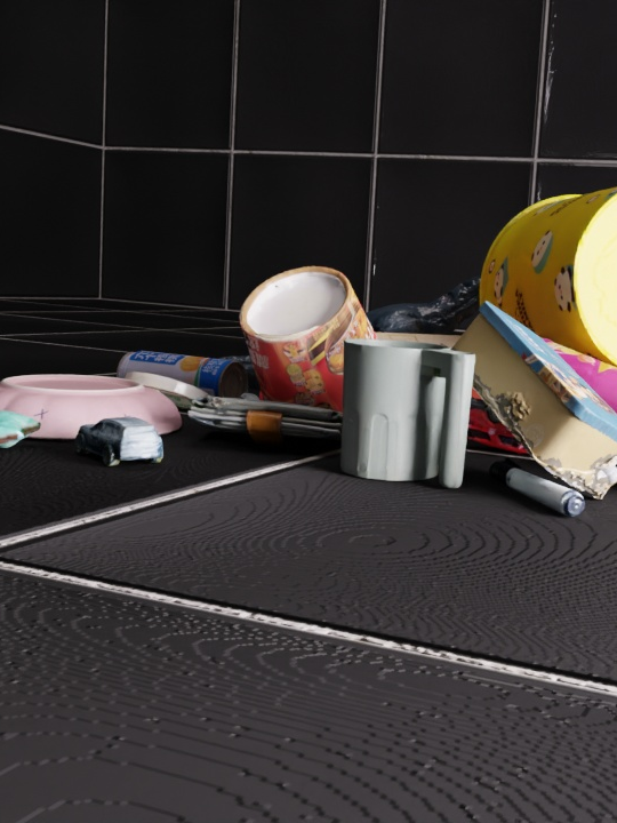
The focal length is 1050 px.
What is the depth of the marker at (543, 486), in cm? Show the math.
Opposite edges: (491, 464), (584, 510)
Actual size across the line of sight ≈ 7.5 cm
Size in the image = √((584 - 491)² + (510 - 464)²) = 104 px
Distance = focal length × actual size / size in the image = 1050 × 7.5 / 104 = 75.7 cm
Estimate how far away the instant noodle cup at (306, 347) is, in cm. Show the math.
Opposite edges: (312, 265), (312, 405)
Actual size across the line of sight ≈ 13.5 cm
Size in the image = 405 - 265 = 140 px
Distance = focal length × actual size / size in the image = 1050 × 13.5 / 140 = 101.2 cm
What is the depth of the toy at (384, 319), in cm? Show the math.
Opposite edges: (246, 374), (474, 302)
Actual size across the line of sight ≈ 28.3 cm
Size in the image = √((474 - 246)² + (374 - 302)²) = 239 px
Distance = focal length × actual size / size in the image = 1050 × 28.3 / 239 = 124.3 cm
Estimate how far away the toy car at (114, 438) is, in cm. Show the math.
Opposite edges: (76, 445), (162, 438)
Actual size across the line of sight ≈ 6.6 cm
Size in the image = √((162 - 76)² + (445 - 438)²) = 86 px
Distance = focal length × actual size / size in the image = 1050 × 6.6 / 86 = 80.6 cm
